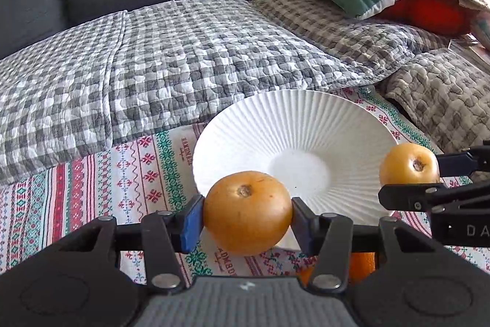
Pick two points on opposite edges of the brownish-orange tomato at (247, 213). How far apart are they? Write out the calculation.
Actual span: about 4.4 cm
Edges: (247, 171), (247, 255)
Span in pixels = 255 - 171 = 84 px
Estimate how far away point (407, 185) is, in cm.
14.7
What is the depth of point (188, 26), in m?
0.520
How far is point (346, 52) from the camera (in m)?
0.439
